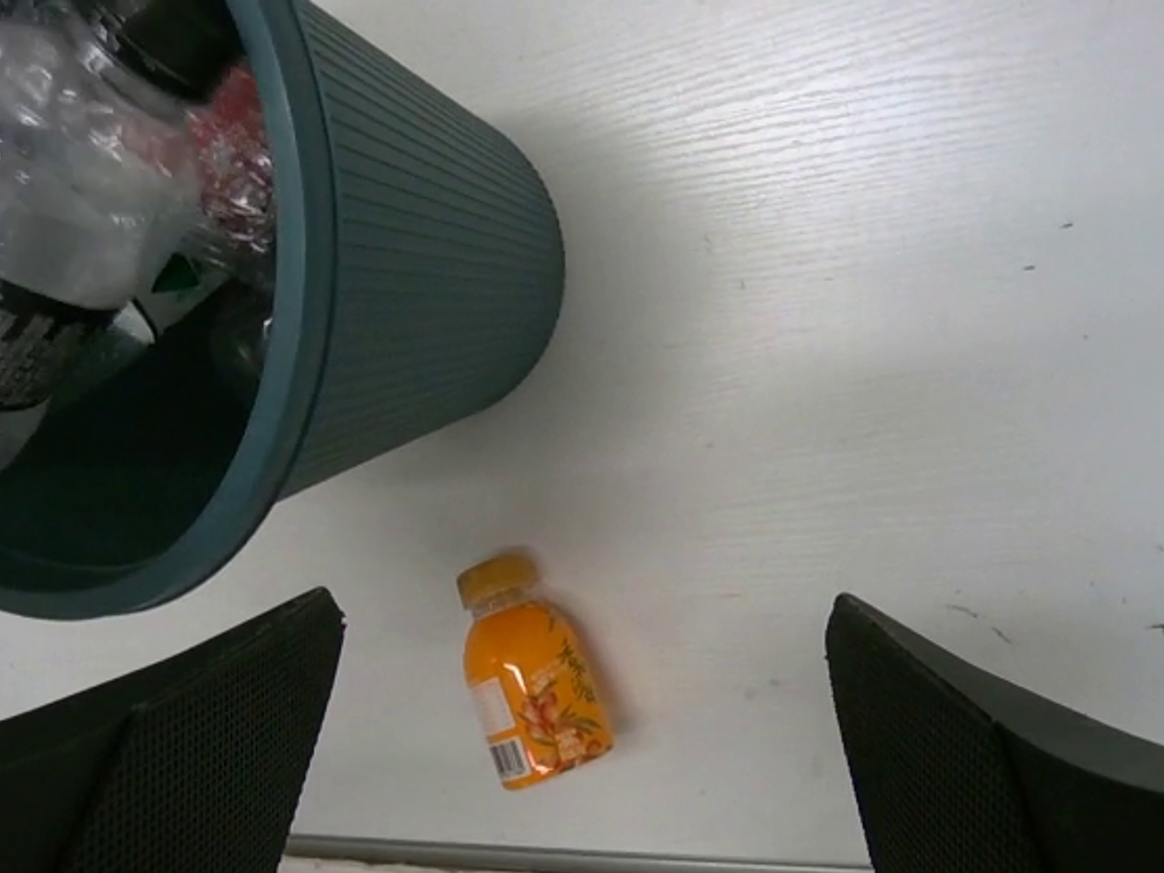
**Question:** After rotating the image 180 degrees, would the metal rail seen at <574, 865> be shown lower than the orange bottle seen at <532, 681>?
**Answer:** no

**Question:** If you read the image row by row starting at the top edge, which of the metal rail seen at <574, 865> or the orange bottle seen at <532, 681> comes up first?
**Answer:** the orange bottle

